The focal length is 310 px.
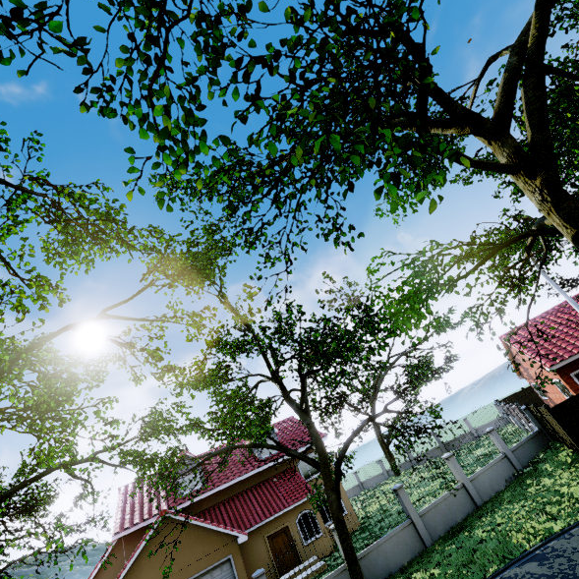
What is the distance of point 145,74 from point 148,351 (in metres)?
11.2

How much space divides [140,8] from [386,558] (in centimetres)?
1848

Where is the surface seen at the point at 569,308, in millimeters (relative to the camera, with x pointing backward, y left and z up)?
(-23647, -20727, -1386)

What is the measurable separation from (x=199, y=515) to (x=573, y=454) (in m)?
21.9

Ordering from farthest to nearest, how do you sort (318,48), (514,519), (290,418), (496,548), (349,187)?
(290,418) → (514,519) → (496,548) → (349,187) → (318,48)

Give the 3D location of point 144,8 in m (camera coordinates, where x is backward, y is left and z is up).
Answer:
(-3.00, 1.38, 2.66)

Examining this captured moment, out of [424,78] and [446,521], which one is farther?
[446,521]

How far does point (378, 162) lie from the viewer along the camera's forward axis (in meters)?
3.67

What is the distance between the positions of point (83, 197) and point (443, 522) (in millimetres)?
19742

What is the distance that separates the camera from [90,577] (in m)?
17.5

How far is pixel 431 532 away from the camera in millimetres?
14466

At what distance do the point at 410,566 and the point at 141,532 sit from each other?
1619 centimetres

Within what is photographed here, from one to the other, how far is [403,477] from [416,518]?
2201 centimetres

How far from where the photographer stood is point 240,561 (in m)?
15.3

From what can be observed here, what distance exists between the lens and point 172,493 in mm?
21564

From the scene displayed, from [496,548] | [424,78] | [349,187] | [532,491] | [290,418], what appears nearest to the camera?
[349,187]

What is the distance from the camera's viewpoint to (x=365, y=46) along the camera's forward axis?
3.84 m

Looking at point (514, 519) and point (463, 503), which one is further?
point (463, 503)

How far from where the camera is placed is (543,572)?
8809 mm

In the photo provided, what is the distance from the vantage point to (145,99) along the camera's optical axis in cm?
405

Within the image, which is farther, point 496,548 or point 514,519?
point 514,519

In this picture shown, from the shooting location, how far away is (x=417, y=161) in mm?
2974

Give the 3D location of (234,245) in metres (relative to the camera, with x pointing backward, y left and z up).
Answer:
(-7.46, 1.32, 1.05)
